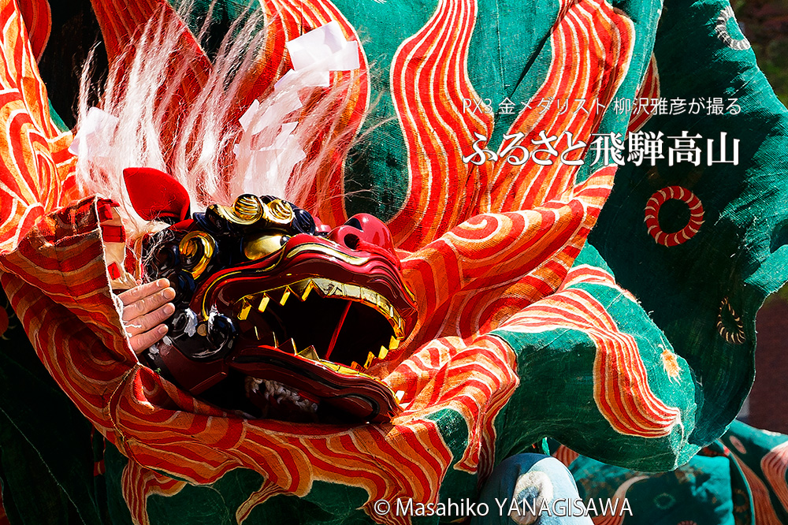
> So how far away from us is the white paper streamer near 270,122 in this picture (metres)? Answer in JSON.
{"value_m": 1.42}
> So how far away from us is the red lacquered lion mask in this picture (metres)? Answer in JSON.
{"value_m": 1.27}
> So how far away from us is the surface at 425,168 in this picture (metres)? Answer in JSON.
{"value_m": 1.56}
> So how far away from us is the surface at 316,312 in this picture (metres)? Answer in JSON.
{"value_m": 1.28}
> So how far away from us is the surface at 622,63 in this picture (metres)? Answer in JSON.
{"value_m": 1.75}
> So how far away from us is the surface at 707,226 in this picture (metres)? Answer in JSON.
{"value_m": 1.90}
